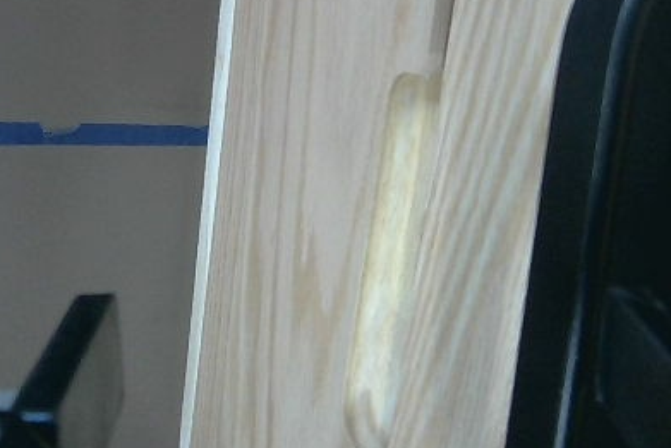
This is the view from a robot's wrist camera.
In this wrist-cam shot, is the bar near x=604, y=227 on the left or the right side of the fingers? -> That's right.
